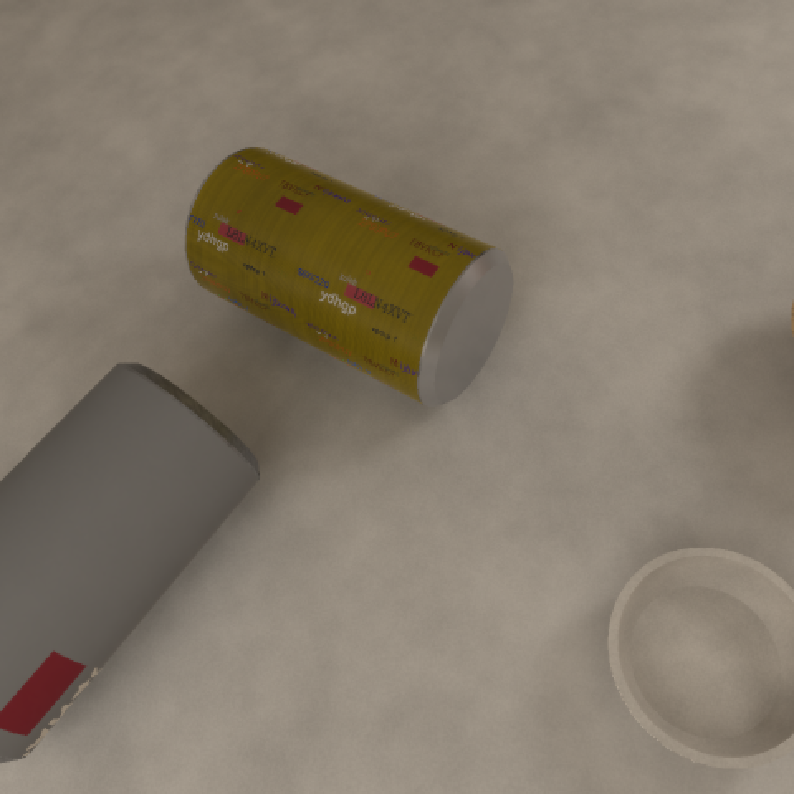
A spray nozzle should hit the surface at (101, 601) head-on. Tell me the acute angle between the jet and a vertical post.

65°

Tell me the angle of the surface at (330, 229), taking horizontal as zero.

7°

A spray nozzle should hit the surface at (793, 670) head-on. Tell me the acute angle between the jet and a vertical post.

62°

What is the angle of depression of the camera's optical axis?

60°

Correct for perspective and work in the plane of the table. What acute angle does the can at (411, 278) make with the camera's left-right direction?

34°

